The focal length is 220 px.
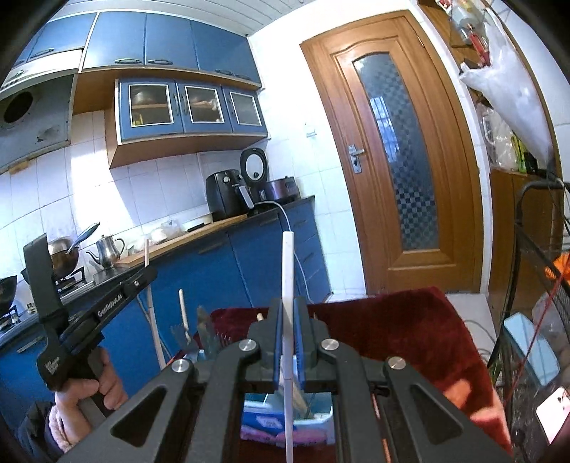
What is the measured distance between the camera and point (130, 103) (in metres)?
0.686

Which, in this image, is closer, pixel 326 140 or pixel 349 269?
pixel 326 140

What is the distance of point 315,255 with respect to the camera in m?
1.533

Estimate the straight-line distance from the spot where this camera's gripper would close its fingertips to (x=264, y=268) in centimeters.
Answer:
99.8

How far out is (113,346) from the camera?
501mm

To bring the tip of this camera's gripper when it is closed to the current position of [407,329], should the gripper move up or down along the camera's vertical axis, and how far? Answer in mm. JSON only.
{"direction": "down", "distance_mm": 107}

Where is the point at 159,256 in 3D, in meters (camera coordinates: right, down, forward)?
(-0.437, 0.033, 0.664)

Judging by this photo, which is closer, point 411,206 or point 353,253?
point 411,206

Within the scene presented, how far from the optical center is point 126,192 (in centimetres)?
96.7

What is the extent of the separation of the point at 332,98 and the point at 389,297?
1.282 m

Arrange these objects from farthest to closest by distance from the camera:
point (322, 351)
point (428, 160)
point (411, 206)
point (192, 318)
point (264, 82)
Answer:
point (264, 82) > point (411, 206) > point (428, 160) > point (192, 318) > point (322, 351)

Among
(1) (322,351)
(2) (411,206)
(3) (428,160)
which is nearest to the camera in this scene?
(1) (322,351)

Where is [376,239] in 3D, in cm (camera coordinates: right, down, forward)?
(58.8, -5.1, 134.0)

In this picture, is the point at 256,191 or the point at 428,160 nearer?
the point at 428,160

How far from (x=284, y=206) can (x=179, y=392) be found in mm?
1236

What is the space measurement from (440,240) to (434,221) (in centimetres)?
12.9

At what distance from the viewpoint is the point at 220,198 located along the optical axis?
45.91 inches

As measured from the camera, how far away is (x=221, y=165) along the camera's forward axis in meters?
1.509

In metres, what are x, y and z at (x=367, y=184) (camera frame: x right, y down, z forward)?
(0.508, -0.390, 1.247)

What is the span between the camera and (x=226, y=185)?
1172 mm

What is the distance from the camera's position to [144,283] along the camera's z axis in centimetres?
20.0

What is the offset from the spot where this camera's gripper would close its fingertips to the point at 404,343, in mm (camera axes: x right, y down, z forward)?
(192, 119, 162)

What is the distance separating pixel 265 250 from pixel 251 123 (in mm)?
943

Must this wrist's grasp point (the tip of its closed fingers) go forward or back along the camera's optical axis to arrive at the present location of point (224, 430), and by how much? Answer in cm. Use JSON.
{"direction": "back", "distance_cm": 8.9}

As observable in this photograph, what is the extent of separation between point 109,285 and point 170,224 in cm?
65.5

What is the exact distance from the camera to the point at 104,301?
119 millimetres

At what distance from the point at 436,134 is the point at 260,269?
125.6 centimetres
